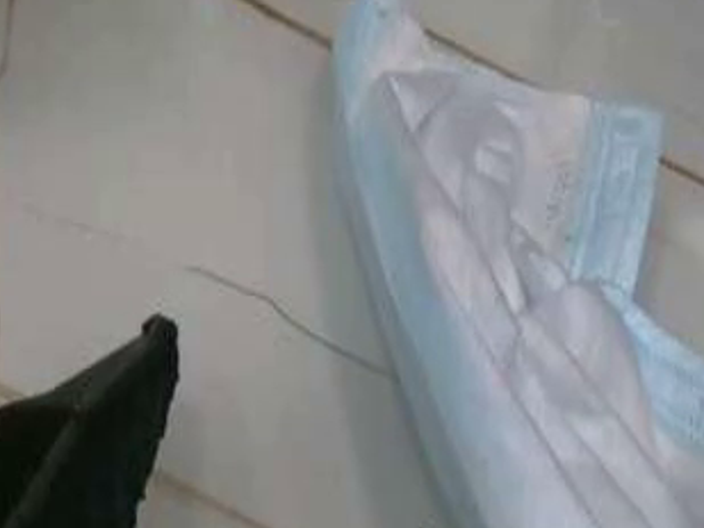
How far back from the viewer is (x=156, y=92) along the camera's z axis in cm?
17.4

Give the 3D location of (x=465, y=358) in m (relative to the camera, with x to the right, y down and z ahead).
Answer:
(0.019, 0.012, 0.123)

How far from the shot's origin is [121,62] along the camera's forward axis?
0.177 metres

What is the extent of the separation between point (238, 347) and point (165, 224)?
2.7cm

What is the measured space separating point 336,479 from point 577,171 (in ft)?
0.356

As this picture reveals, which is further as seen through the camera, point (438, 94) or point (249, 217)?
point (438, 94)

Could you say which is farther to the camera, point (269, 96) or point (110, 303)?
point (269, 96)

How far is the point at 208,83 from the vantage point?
181 millimetres

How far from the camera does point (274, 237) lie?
0.504 ft

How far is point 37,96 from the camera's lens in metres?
0.163

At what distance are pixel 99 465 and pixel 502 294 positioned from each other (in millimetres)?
74

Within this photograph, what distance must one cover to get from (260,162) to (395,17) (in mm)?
65

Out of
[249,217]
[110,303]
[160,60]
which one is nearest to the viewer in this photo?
[110,303]

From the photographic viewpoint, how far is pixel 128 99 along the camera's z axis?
0.557 feet

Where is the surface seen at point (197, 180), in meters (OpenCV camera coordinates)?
(-0.032, -0.013, 0.159)

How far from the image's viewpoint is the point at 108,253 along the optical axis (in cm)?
14.0

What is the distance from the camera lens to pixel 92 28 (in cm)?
18.2

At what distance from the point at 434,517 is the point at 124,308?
0.199 feet

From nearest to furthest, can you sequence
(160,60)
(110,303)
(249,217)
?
(110,303) < (249,217) < (160,60)

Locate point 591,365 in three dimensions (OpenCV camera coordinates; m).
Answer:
(0.046, 0.014, 0.136)

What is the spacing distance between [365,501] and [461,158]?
74mm

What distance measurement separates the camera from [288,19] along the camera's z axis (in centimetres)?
20.9

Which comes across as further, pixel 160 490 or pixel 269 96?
pixel 269 96
